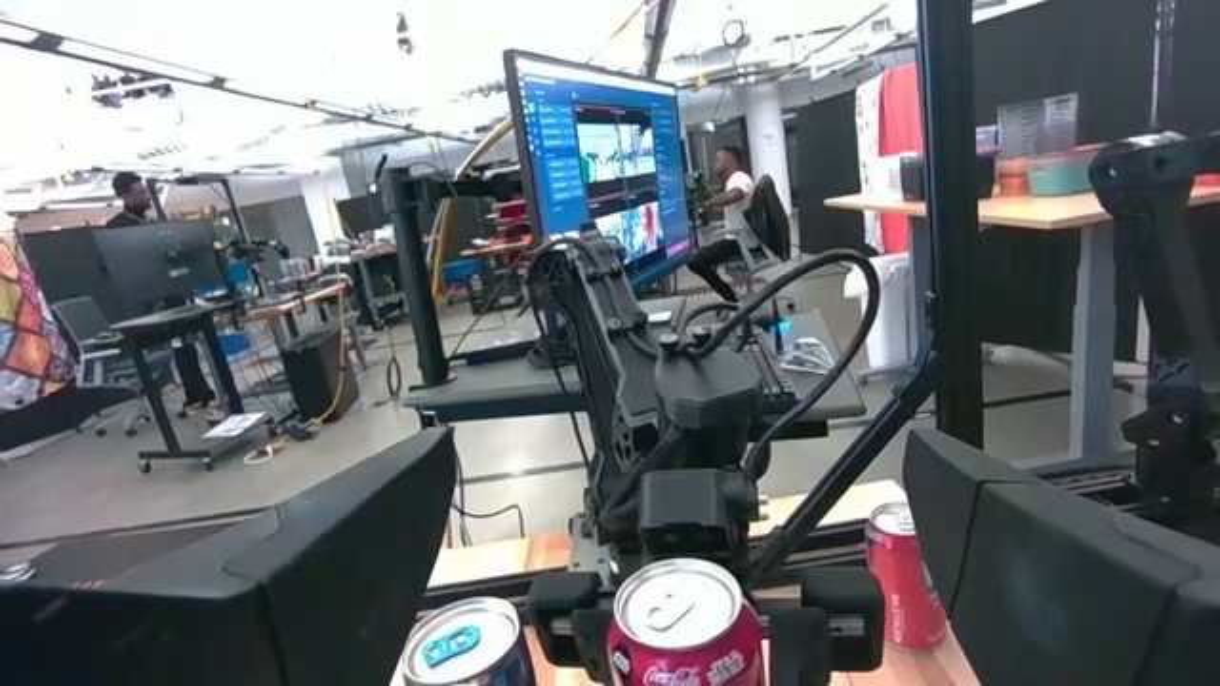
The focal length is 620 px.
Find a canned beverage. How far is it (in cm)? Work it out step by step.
Location: (917, 622)
Edge pixels: (886, 504), (920, 647)
Span in the image = √((920 − 886)² + (647 − 504)²) = 147 px
Actual span ≈ 12.9 cm
Distance from the camera = focal length × actual span / span in the image = 620 × 12.9 / 147 = 54.4 cm
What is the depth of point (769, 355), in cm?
116.4
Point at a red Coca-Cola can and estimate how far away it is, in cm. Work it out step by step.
Location: (683, 637)
Edge pixels: (612, 622), (759, 622)
Span in the image = 759 − 612 = 147 px
Actual span ≈ 5.9 cm
Distance from the camera = focal length × actual span / span in the image = 620 × 5.9 / 147 = 24.9 cm
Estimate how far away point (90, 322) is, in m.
4.155
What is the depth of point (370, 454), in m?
3.526
